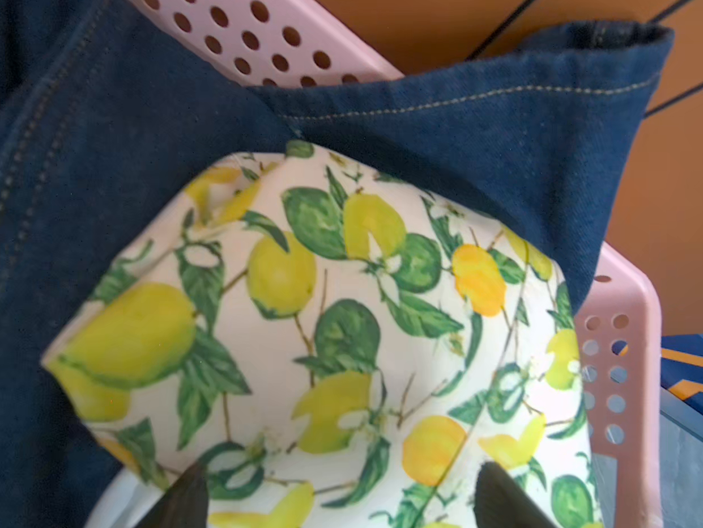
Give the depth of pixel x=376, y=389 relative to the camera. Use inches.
~4.2 inches.
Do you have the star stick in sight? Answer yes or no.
No.
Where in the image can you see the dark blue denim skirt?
x=50, y=170
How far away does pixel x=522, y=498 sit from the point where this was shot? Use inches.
~3.1 inches.
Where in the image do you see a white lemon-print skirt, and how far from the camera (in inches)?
x=315, y=317, 4.0 inches
